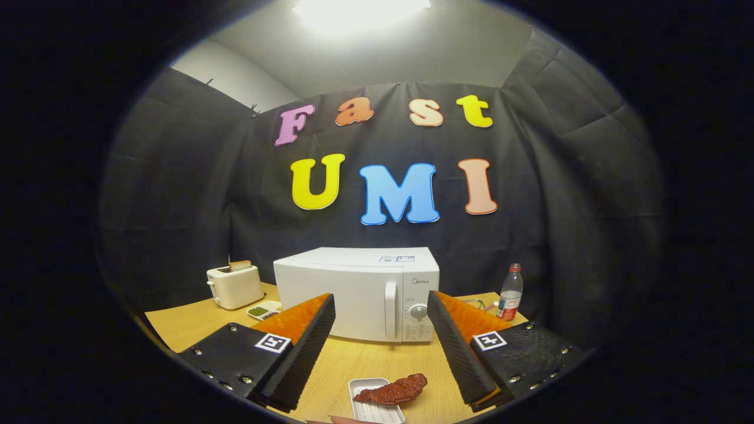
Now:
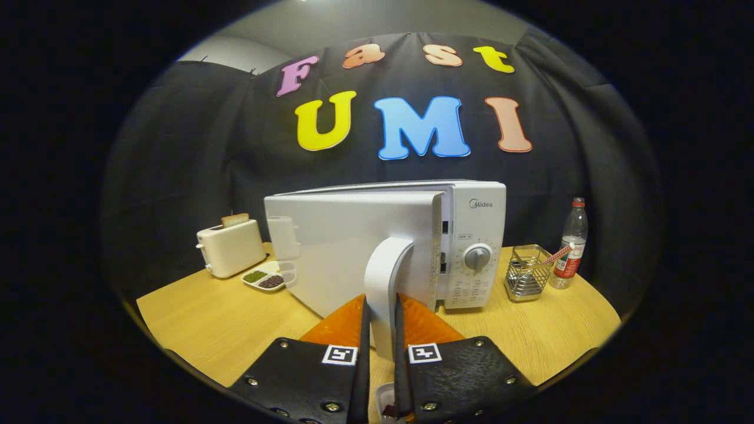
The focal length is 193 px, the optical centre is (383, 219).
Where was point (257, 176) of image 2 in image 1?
[255, 223]
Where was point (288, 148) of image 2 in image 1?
[284, 201]
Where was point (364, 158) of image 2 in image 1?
[349, 220]
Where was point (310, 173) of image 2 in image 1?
[303, 228]
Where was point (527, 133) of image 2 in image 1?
[494, 194]
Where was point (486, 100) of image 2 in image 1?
[460, 163]
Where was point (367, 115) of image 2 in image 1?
[353, 180]
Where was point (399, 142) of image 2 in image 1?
[379, 209]
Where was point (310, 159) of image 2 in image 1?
[303, 216]
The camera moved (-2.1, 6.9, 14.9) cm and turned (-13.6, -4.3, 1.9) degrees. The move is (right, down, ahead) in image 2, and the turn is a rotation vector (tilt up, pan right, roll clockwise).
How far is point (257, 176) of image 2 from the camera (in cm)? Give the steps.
Same point in image 1: (255, 223)
Lens distortion: too large to triangulate
Depth by eye ≈ 78.6 cm
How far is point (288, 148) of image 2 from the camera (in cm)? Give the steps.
Same point in image 1: (284, 201)
Lens distortion: too large to triangulate
Depth by eye ≈ 74.4 cm
